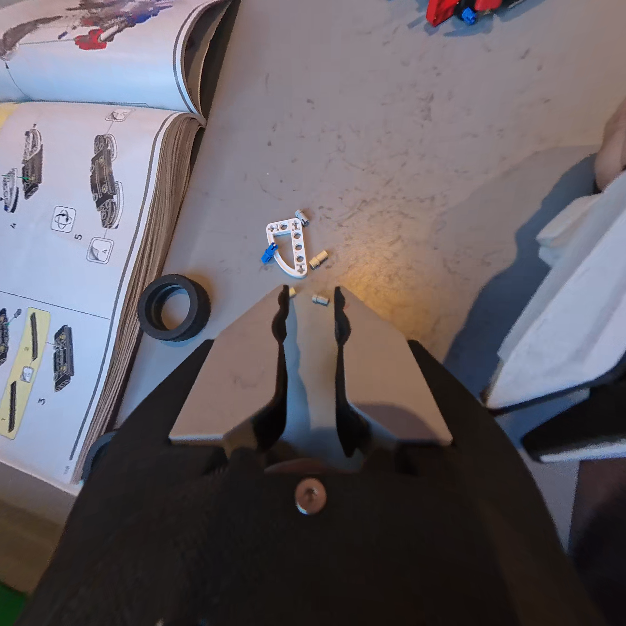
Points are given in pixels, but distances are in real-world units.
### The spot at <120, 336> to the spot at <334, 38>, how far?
About 10.2 in

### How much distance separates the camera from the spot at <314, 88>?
About 7.5 in

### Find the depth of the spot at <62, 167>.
About 7.0 in

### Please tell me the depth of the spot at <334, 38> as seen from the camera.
About 7.7 in

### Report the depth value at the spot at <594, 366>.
About 2.2 in

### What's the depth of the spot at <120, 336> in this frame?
About 6.5 in

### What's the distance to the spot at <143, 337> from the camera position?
About 7.0 in

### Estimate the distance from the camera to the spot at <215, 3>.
About 7.5 in

